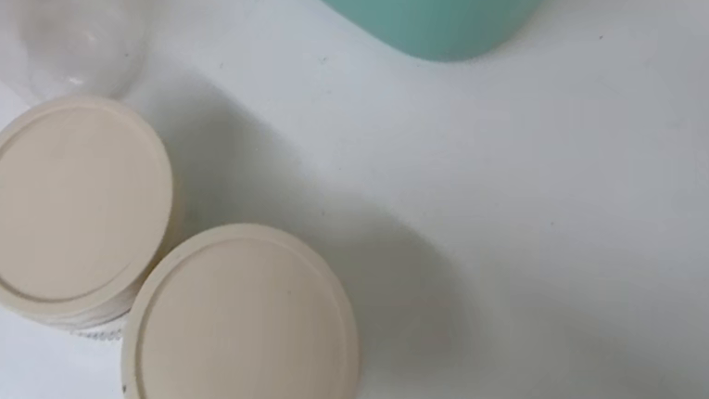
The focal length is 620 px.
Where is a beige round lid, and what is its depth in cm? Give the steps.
Position in the image: (238, 332)
Opposite edges: (124, 360), (359, 360)
Size in the image = 359 - 124 = 235 px
Real size ~ 8.0 cm
Depth = focal length * real size / size in the image = 620 * 8.0 / 235 = 21.1 cm
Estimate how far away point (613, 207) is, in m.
0.29
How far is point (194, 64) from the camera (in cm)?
33.5
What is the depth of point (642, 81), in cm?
31.7
